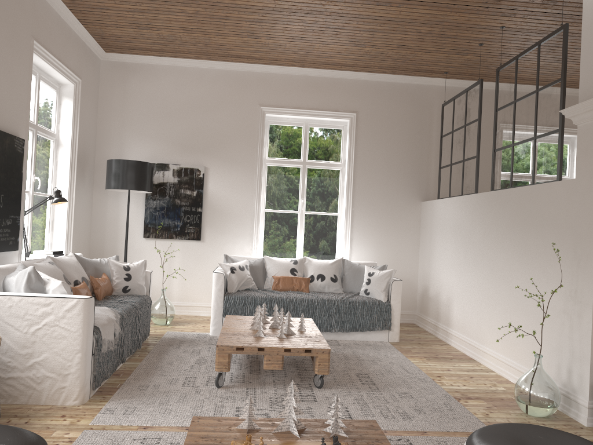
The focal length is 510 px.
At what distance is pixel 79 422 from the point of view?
279 cm

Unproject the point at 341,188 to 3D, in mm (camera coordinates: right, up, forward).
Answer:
(583, 434, 6585)

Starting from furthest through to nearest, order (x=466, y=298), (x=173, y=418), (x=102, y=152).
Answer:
1. (x=102, y=152)
2. (x=466, y=298)
3. (x=173, y=418)

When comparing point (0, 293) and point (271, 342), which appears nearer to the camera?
point (0, 293)

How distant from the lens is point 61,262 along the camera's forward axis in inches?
159

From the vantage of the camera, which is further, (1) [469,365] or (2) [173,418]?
(1) [469,365]

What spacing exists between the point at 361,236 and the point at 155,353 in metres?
3.05

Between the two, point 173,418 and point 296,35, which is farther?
point 296,35

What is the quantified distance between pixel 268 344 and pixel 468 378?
1680 mm

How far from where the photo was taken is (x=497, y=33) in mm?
4956

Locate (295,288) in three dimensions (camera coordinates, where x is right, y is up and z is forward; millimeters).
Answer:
(-9, -707, 5475)

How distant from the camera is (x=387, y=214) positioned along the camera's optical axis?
21.2 ft

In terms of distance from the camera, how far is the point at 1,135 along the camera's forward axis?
12.5ft

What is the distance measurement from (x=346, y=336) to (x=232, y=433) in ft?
11.0

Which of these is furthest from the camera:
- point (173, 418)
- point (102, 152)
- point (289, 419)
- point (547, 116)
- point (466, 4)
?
point (102, 152)

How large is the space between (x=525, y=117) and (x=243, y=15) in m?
2.70

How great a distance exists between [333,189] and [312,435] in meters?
4.79

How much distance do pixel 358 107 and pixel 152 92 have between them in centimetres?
253

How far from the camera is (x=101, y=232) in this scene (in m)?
6.16

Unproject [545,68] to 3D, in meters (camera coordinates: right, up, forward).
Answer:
(1.95, 1.21, 4.04)

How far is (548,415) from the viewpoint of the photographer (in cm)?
321

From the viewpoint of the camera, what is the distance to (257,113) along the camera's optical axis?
20.8 ft

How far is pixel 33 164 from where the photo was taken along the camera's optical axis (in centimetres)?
489
